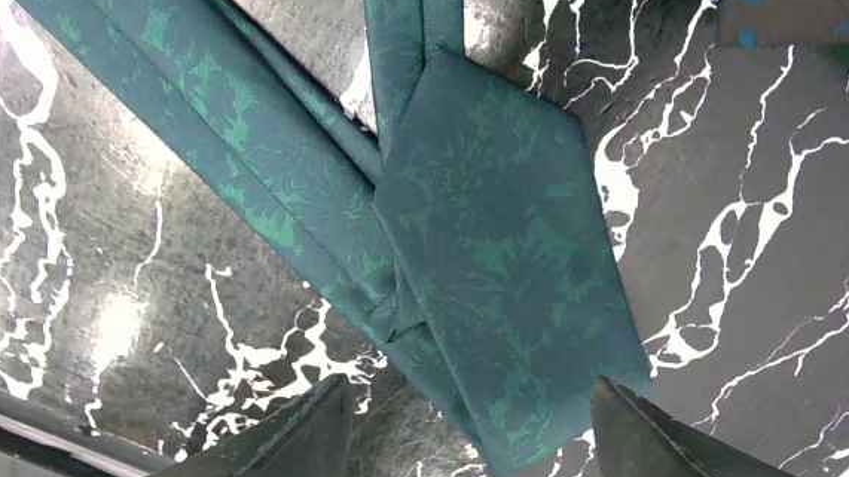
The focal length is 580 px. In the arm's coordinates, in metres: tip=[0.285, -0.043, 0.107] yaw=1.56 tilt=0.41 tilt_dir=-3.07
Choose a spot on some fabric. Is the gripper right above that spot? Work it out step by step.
Fabric: pixel (452, 235)
Spot straight below the gripper: (479, 272)
Error right in the image ≈ -0.010 m
Error up in the image ≈ 0.014 m
Image right, in the arm's axes = (cos(yaw), sin(yaw)) = (cos(1.56), sin(1.56)) = (0.011, 1.000)
Image up, in the arm's axes = (-sin(yaw), cos(yaw)) = (-1.000, 0.011)
Move = error right × image right + error up × image up = -0.010 × (0.011, 1.000) + 0.014 × (-1.000, 0.011) = (-0.014, -0.010) m
New position = tip + move = (0.285, -0.043) + (-0.014, -0.010) = (0.271, -0.053) m
Distance to move = √((-0.014)² + (-0.010)²) = 0.017 m
Lined up (within 0.02 m)? 0.017 < 0.02, so yes
